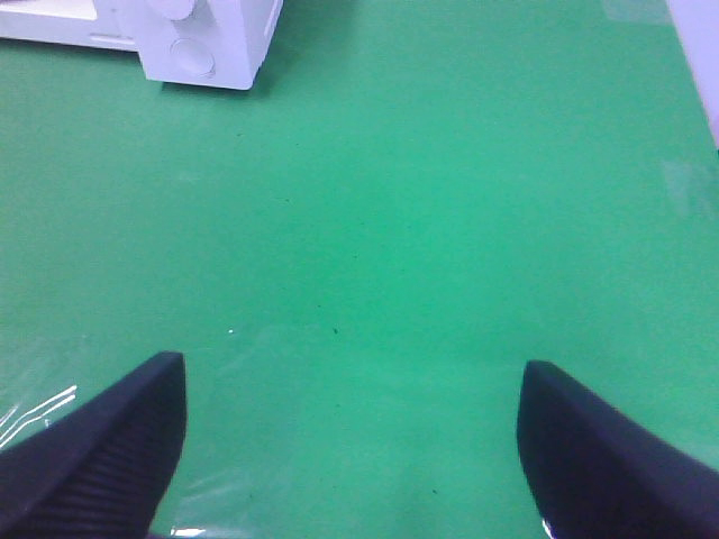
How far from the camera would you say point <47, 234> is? 0.418 m
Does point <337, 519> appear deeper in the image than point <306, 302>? no
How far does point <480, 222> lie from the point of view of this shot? 0.438 m
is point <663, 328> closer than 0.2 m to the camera no
